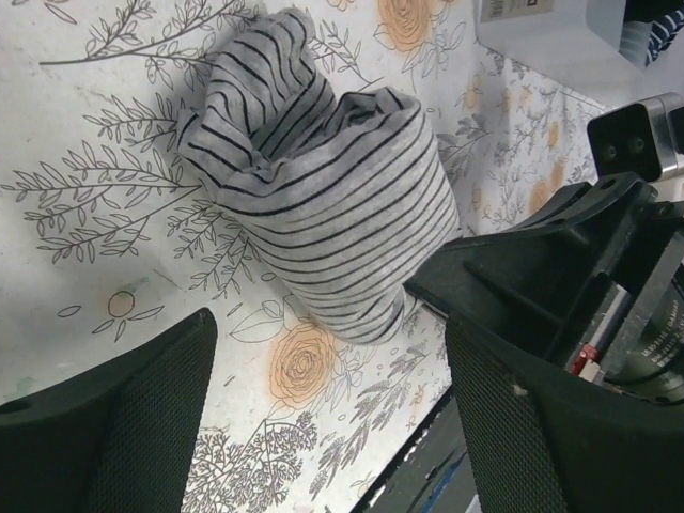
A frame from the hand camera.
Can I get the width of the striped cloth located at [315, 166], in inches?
2.6 in
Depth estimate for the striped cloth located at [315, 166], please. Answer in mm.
129 mm
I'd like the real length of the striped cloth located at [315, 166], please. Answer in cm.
9.7 cm
